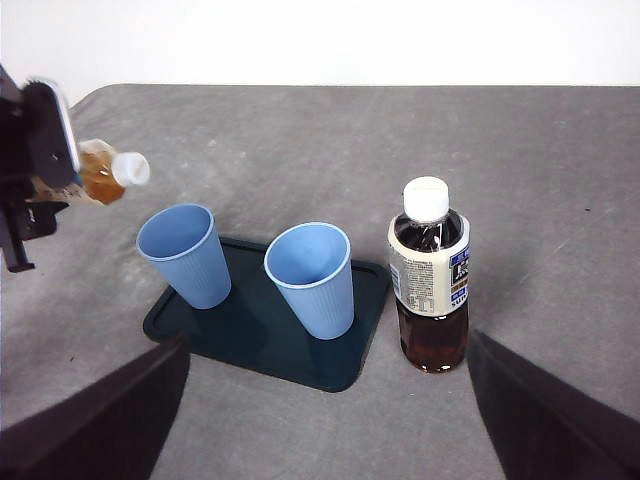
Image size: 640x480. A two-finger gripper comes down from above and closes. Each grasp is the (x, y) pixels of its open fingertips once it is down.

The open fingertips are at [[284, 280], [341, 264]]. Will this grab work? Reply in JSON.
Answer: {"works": false, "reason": "too_narrow"}

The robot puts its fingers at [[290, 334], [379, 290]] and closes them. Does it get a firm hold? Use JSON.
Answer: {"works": false, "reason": "slips"}

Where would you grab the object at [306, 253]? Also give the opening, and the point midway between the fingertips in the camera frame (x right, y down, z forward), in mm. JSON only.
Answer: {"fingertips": [[268, 286], [356, 258]], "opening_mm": 90, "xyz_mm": [-15, 33, 439]}

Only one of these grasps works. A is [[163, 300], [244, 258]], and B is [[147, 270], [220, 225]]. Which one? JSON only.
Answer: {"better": "B", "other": "slips"}

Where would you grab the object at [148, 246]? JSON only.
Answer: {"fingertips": [[147, 268], [222, 227]]}

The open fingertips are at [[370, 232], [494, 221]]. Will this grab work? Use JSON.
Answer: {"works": true}

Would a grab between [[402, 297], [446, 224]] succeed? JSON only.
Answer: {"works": false, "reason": "finger_hits_object"}

